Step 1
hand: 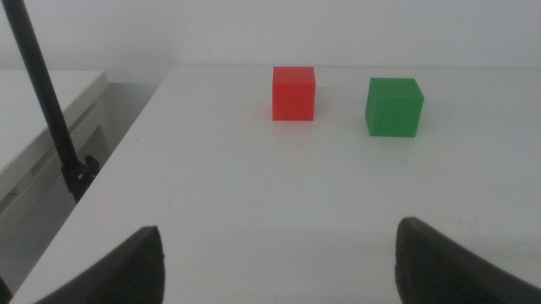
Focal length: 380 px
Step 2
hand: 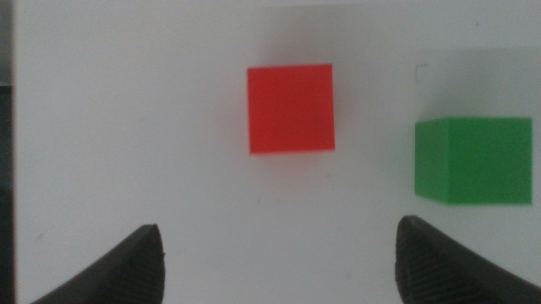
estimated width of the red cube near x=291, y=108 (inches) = 1.9
